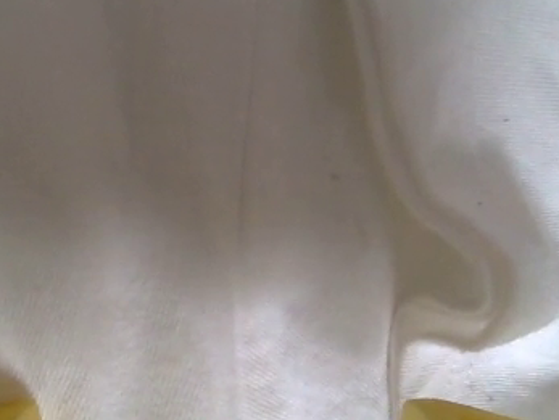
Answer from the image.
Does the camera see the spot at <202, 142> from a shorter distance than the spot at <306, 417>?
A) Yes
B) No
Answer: A
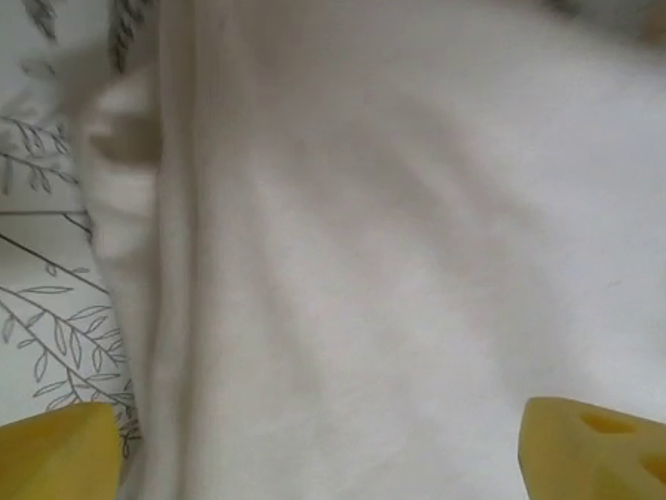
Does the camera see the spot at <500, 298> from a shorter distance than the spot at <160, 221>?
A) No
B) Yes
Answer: A
